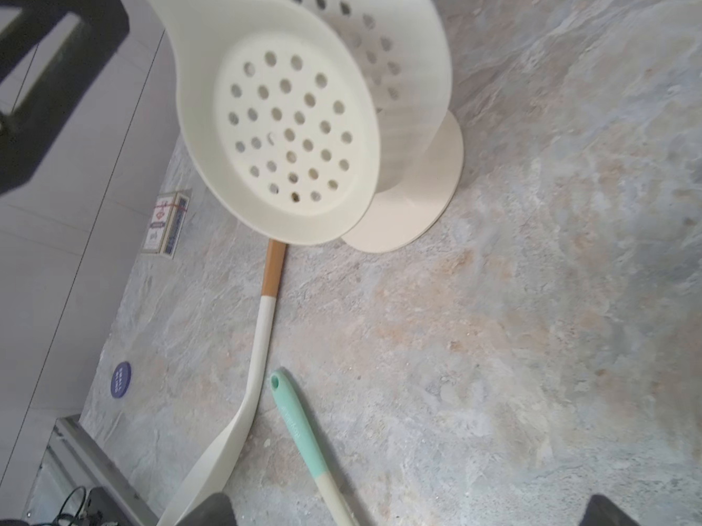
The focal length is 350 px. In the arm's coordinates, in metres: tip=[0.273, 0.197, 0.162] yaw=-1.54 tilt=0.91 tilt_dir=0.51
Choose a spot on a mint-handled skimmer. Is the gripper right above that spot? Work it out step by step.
Mint-handled skimmer: pixel (292, 131)
Where the gripper would land: (531, 466)
Offset right in the picture: about -0.082 m
Offset up in the picture: about 0.166 m
Picture right, in the arm's axes = (cos(yaw), sin(yaw)) = (cos(-1.54), sin(-1.54)) = (0.031, -1.000)
Picture up, in the arm's axes = (-sin(yaw), cos(yaw)) = (1.000, 0.031)
Move = offset right * picture right + offset up * picture up = -0.082 * (0.031, -1.000) + 0.166 * (1.000, 0.031) = (0.163, 0.087) m
New position = tip + move = (0.273, 0.197) + (0.163, 0.087) = (0.436, 0.284) m
Distance to move = sqrt(0.163^2 + 0.087^2) = 0.185 m
Lined up (within 0.02 m)? 0.185 >= 0.02, so no
